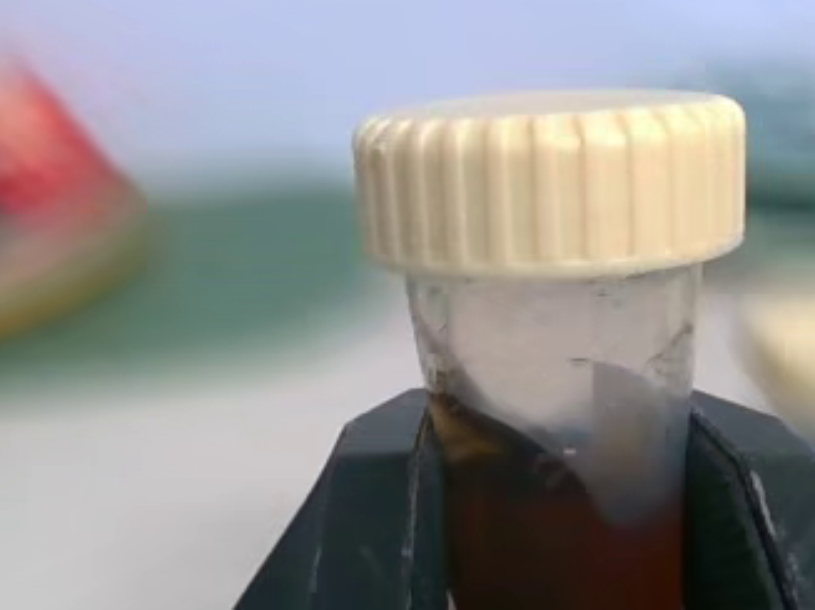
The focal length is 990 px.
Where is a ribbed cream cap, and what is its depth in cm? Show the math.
Position in the image: (547, 185)
Opposite edges: (358, 191), (744, 179)
Size in the image = √((744 − 358)² + (191 − 179)²) = 386 px
Actual size ≈ 3.0 cm
Depth = focal length × actual size ÷ size in the image = 990 × 3.0 ÷ 386 = 7.7 cm
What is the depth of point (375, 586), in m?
0.067
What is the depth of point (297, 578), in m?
0.069
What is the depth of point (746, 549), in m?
0.071
